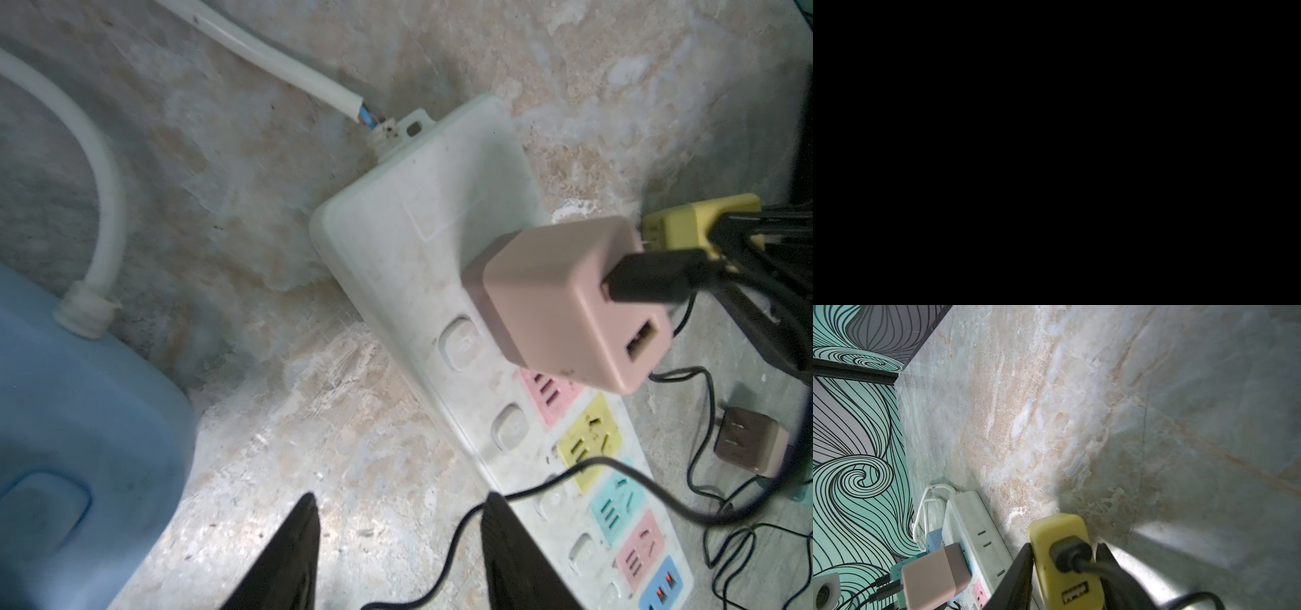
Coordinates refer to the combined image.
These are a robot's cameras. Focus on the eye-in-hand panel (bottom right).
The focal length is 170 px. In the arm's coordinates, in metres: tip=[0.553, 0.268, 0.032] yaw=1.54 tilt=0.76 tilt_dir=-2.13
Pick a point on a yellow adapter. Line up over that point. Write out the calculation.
Yellow adapter: at (1061, 571)
Going straight down, the gripper lands at: (1062, 553)
Gap right in the picture ≈ 0.014 m
Gap up in the picture ≈ 0.007 m (as if seen from straight overhead; perspective puts the point's pixel below the landing spot)
Picture right, in the arm's axes = (cos(yaw), sin(yaw)) = (cos(1.54), sin(1.54)) = (0.031, 1.000)
Picture up, in the arm's axes = (-sin(yaw), cos(yaw)) = (-1.000, 0.031)
Move = gap right · picture right + gap up · picture up = 0.014 · (0.031, 1.000) + 0.007 · (-1.000, 0.031) = (-0.007, 0.014) m
Target = tip + move = (0.553, 0.268) + (-0.007, 0.014) = (0.546, 0.282) m
Distance to move = √((-0.007)² + 0.014²) = 0.016 m
Lined up already (within 0.02 m)? 0.016 < 0.02, so yes
